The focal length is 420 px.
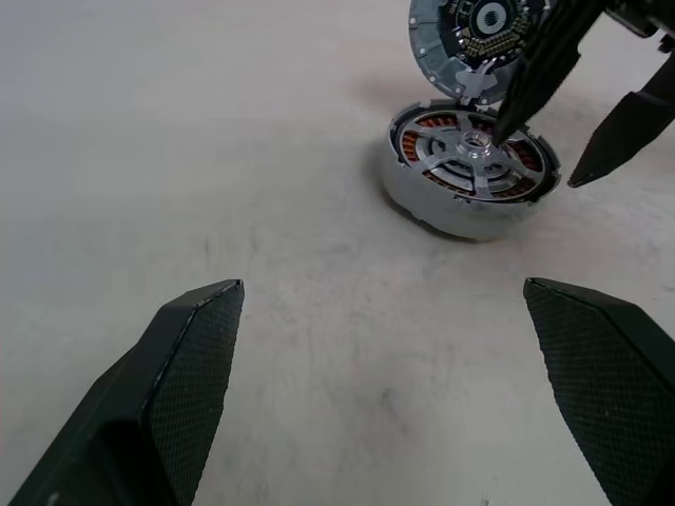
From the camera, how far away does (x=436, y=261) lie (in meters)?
0.21

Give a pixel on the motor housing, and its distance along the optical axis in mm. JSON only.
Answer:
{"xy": [468, 169], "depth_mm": 216}

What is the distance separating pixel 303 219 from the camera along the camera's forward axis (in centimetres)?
21.5

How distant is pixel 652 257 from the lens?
22.7 centimetres

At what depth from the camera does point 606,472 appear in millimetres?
73

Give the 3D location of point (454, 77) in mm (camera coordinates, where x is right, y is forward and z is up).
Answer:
(67, 242, 107)

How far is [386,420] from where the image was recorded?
15.3cm

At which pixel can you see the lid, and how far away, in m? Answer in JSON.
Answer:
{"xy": [475, 37], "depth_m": 0.229}

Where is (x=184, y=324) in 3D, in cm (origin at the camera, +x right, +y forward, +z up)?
(-2.7, 7.1, -1.1)

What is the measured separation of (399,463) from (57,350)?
0.13m

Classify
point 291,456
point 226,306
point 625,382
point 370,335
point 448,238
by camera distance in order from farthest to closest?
point 448,238 > point 370,335 > point 291,456 > point 226,306 > point 625,382

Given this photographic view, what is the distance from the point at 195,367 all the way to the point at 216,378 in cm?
1.2

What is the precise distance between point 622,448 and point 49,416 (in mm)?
163

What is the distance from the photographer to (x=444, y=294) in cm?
19.4

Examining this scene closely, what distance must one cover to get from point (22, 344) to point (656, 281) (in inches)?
11.43

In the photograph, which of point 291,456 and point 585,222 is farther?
point 585,222

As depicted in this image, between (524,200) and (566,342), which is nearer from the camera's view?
(566,342)

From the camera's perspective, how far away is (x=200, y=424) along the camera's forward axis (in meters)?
0.07

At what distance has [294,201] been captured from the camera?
223 mm
